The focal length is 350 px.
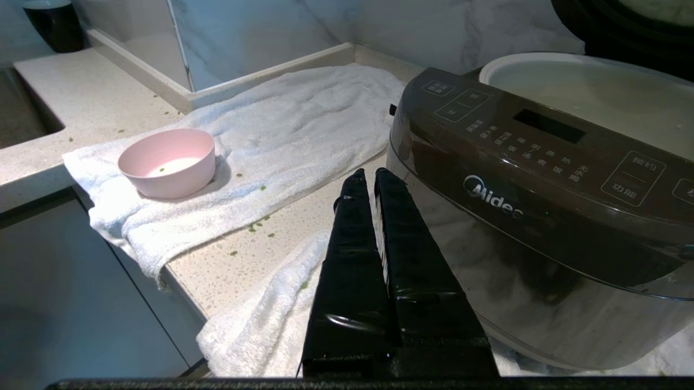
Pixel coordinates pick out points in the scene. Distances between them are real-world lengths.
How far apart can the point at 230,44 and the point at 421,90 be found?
45.4 cm

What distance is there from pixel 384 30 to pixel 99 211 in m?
0.629

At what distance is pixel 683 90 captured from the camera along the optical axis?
0.345 m

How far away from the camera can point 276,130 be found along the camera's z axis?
574 mm

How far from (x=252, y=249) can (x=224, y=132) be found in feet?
0.822

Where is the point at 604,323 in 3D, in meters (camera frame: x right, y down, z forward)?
(0.162, 0.079, 0.213)

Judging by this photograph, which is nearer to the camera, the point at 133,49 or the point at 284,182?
the point at 284,182

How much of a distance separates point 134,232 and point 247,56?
14.84 inches

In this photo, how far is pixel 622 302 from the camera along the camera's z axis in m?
0.199

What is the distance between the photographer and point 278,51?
0.673 metres

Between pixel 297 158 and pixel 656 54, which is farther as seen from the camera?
pixel 297 158

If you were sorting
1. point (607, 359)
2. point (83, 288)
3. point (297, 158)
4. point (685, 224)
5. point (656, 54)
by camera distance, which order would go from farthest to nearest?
point (83, 288) → point (297, 158) → point (656, 54) → point (607, 359) → point (685, 224)

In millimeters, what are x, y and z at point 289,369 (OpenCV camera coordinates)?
(-47, 144, 288)

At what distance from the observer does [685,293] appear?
0.187m

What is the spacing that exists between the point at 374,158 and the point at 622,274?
0.376m

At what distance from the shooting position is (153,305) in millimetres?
775

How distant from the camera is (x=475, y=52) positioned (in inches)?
24.93

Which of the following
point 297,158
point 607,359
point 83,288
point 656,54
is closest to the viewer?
point 607,359

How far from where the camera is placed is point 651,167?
7.53 inches

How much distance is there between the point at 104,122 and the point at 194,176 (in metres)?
0.290

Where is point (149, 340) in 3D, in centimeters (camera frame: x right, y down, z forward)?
(-46.9, 34.5, 82.4)

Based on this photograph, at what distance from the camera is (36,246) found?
538 mm

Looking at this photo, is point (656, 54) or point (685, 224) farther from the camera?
point (656, 54)
